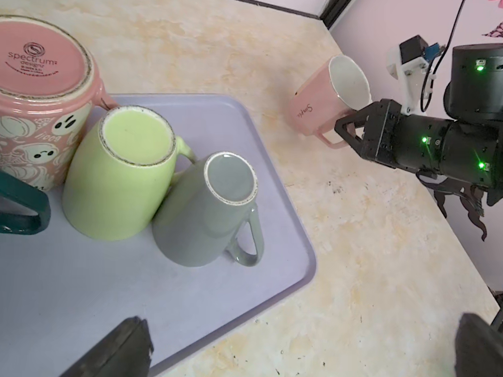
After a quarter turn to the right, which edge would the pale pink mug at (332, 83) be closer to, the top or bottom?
bottom
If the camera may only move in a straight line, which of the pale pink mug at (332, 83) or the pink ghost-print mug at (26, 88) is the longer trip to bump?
the pale pink mug
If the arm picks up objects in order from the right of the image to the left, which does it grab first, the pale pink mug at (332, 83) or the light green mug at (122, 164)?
the pale pink mug
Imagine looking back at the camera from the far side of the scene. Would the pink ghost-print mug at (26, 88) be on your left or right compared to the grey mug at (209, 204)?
right
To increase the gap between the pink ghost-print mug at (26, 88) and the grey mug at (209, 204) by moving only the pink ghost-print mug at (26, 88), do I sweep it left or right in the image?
left
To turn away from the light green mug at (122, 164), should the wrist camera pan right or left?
right
